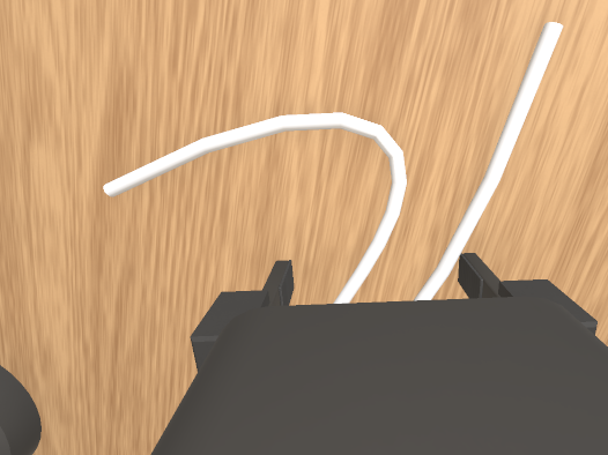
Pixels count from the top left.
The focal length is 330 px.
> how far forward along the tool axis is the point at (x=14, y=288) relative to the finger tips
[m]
roughly 0.012 m
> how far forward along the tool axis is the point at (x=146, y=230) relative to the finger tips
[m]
roughly 0.009 m
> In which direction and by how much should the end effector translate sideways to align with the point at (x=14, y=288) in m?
left: 0.180 m
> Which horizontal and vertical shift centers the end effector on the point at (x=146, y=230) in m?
left: 0.106 m; up: 0.016 m
